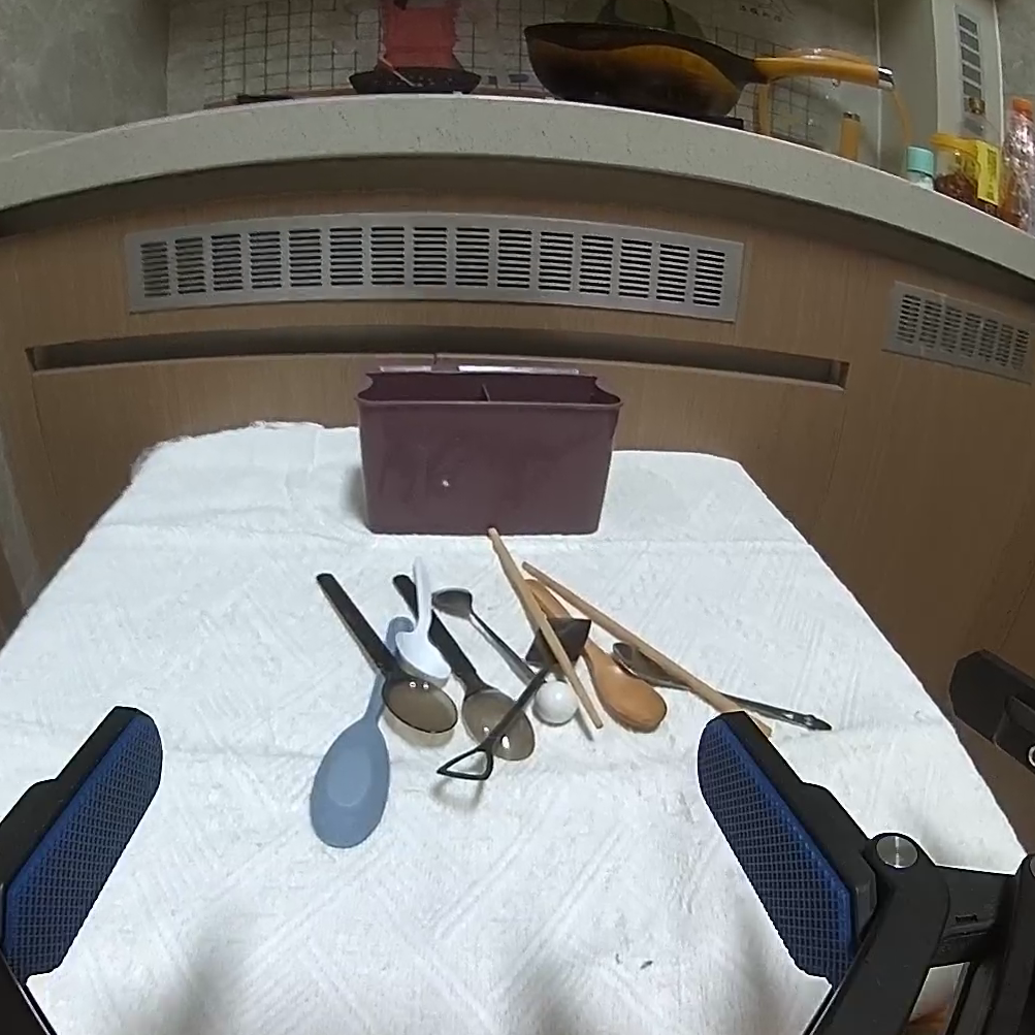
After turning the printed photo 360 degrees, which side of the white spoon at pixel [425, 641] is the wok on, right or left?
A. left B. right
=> B.
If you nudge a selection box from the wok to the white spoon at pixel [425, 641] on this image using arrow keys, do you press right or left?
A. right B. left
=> B.
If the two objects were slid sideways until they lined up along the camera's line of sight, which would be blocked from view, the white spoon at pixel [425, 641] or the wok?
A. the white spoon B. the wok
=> B.
